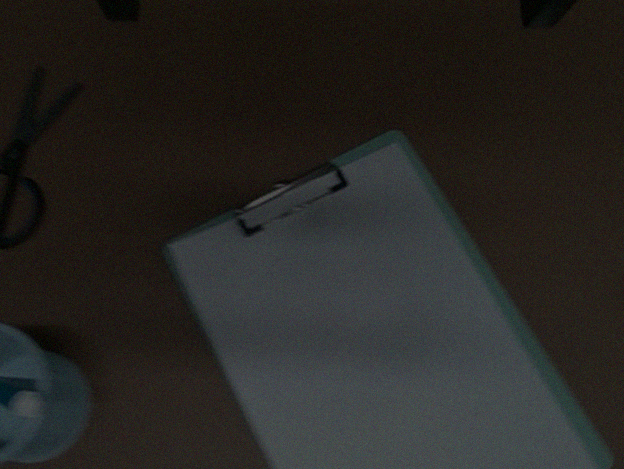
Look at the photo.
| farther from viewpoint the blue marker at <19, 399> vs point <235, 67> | point <235, 67> |
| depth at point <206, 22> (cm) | 57.8 |
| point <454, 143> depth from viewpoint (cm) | 55.3 |
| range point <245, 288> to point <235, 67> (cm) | 19.8 |
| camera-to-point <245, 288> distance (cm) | 50.5 |
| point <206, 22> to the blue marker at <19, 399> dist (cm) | 35.6 |
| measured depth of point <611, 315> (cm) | 51.5 |
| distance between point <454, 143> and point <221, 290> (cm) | 23.1 |
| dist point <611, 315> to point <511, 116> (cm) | 18.3 |
